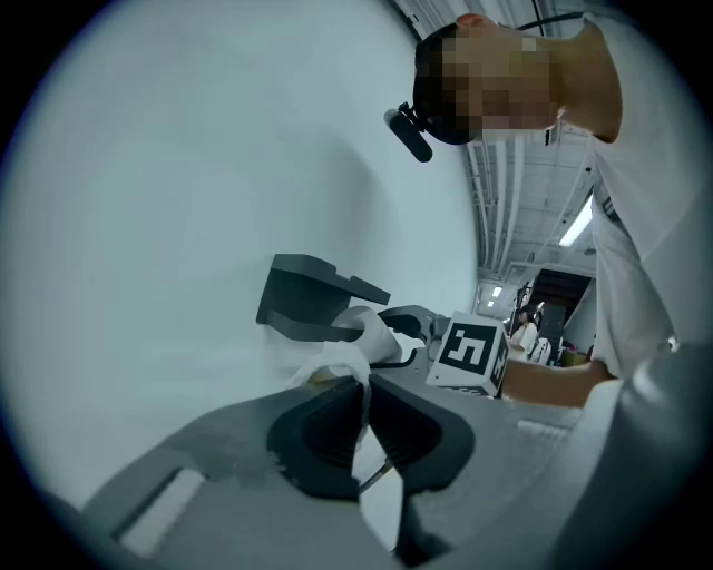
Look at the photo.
Between the surface at [221, 297] and the surface at [399, 222], the distance is 0.432 m.
Comparing how far the surface at [393, 306] and the surface at [398, 400] are from the camera, the nearer is the surface at [398, 400].
The Euclidean distance from the surface at [227, 401] to the surface at [282, 341] measures 0.123 m.
The camera is separated from the surface at [227, 401] by 0.174 m.
The camera's distance to the surface at [427, 196] is greater than its distance to the surface at [221, 297] by 0.407 m.
The distance between the lens and the surface at [282, 341] is 0.236 m.
The Euclidean distance from the surface at [398, 400] to the surface at [427, 196] measures 0.688 m.
The camera's distance to the surface at [399, 222] comes out to 0.440 m.
